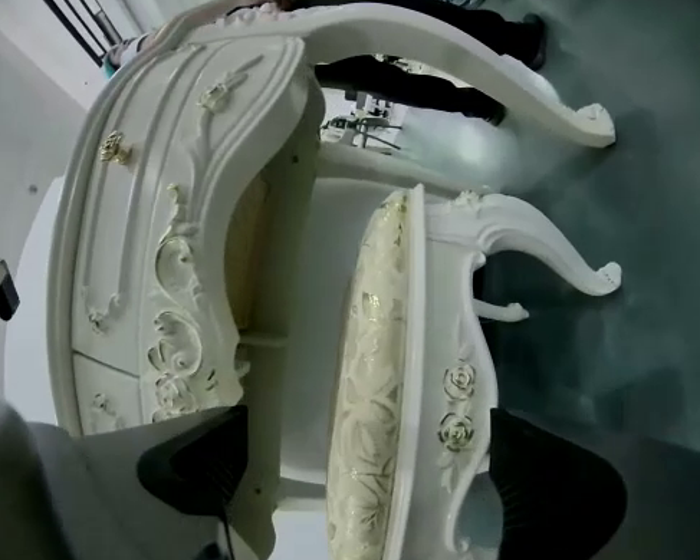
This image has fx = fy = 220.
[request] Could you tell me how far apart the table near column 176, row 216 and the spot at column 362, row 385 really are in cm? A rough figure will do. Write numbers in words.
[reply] nineteen centimetres
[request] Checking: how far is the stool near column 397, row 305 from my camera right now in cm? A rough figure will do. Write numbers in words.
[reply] fifteen centimetres
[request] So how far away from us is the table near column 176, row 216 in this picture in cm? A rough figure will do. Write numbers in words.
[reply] fourteen centimetres
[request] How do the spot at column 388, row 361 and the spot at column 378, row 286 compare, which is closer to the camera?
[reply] the spot at column 388, row 361
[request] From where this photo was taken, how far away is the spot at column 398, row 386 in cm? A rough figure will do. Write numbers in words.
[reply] thirteen centimetres
